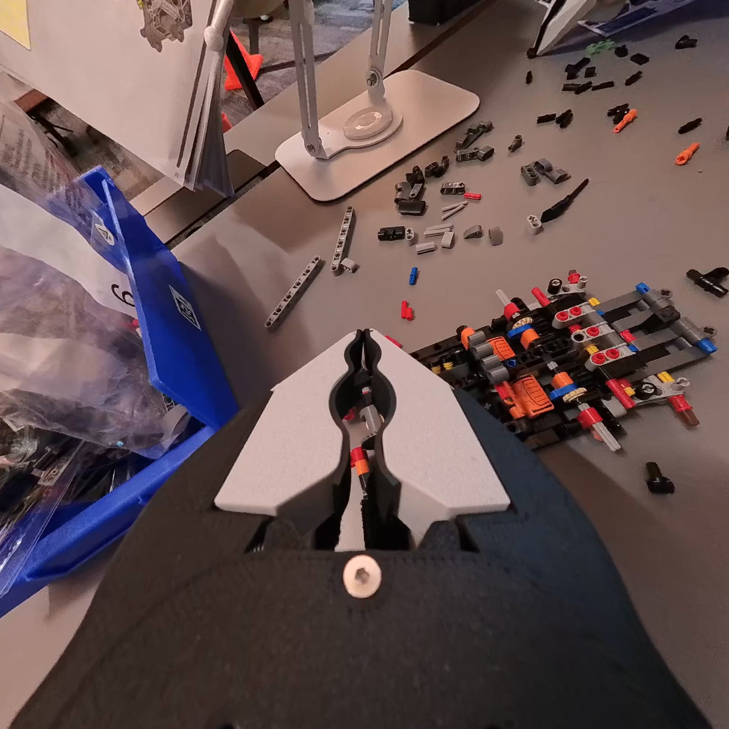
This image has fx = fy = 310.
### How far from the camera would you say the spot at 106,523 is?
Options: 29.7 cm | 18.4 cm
18.4 cm

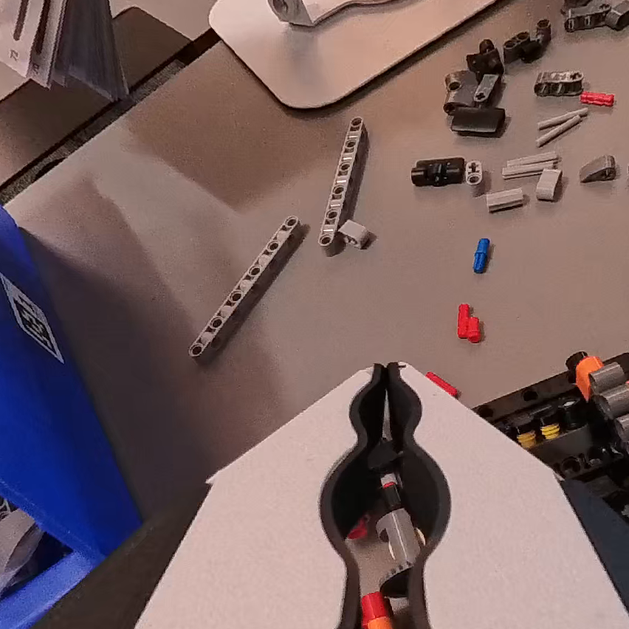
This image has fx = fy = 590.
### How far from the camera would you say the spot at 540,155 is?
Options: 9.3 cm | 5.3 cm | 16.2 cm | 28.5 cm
28.5 cm

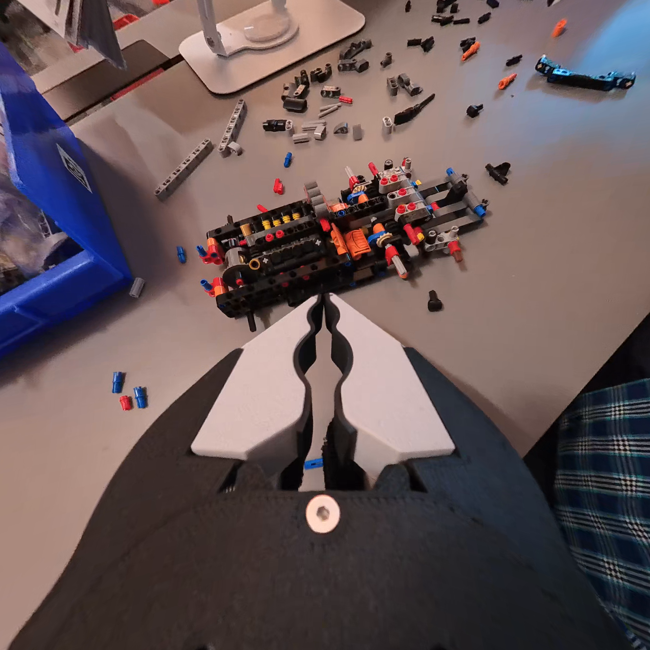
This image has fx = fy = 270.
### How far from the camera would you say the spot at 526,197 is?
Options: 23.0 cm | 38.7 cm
23.0 cm

